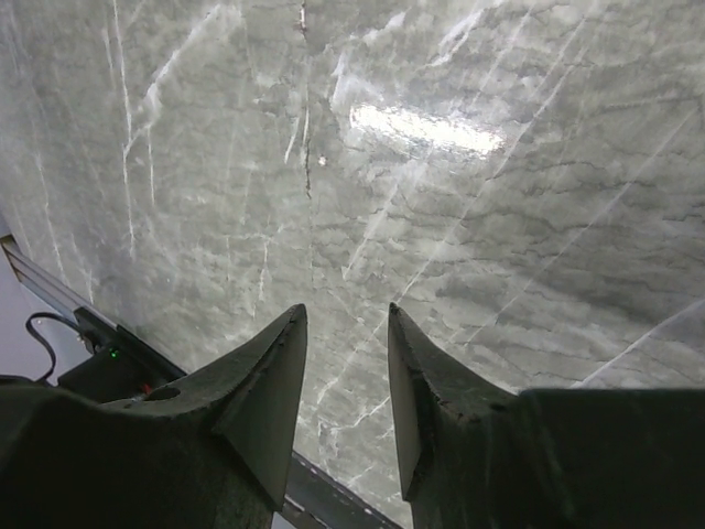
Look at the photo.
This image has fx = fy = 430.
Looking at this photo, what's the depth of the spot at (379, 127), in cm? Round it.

17cm

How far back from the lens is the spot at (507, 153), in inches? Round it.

6in

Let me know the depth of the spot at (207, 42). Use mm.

199mm

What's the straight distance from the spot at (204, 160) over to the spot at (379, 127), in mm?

120mm

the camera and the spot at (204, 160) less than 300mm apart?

yep

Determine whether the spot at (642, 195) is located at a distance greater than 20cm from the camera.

nope

